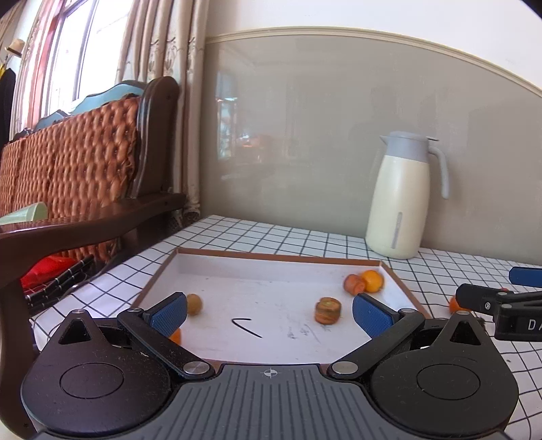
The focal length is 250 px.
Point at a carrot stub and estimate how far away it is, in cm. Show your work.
Position in the image: (328, 310)
Opposite edges: (314, 309), (341, 313)
Apparent size = √((341 − 314)² + (313 − 309)²) = 27 px
True size ≈ 3.4 cm
Depth = focal length × true size ÷ apparent size = 250 × 3.4 ÷ 27 = 31.5 cm
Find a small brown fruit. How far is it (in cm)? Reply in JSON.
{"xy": [194, 303], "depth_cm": 29.1}
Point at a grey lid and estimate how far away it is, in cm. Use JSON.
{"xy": [408, 148], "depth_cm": 44.5}
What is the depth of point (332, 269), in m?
0.388
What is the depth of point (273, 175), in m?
0.681
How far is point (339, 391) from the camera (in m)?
0.051
